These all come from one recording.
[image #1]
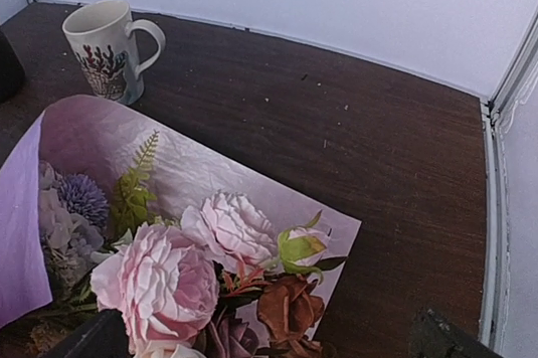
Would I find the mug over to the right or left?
left
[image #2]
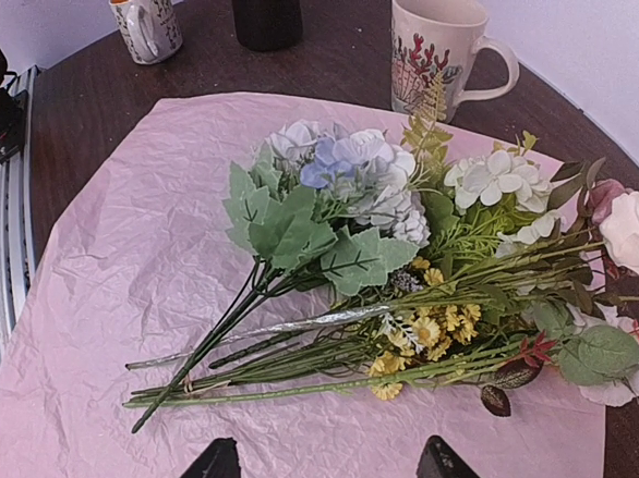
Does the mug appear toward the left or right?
right
